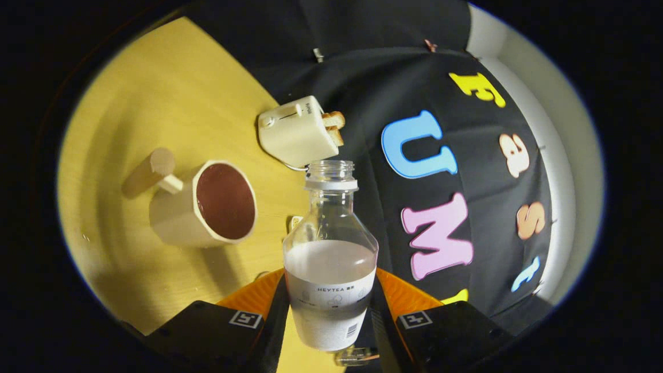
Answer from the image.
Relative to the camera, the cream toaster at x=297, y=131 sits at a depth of 40.3 cm.
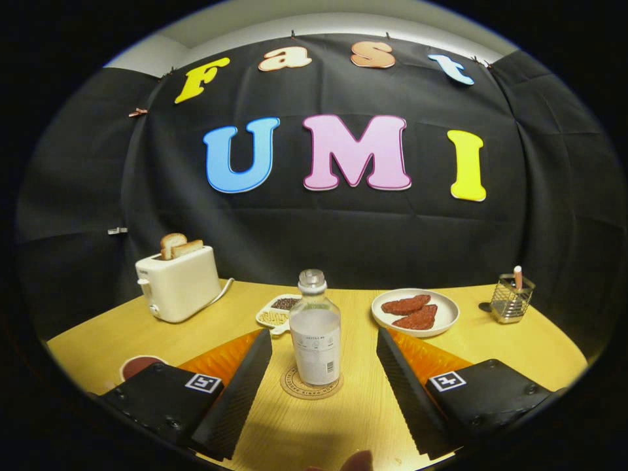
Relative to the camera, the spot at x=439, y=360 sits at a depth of 7.9 cm.
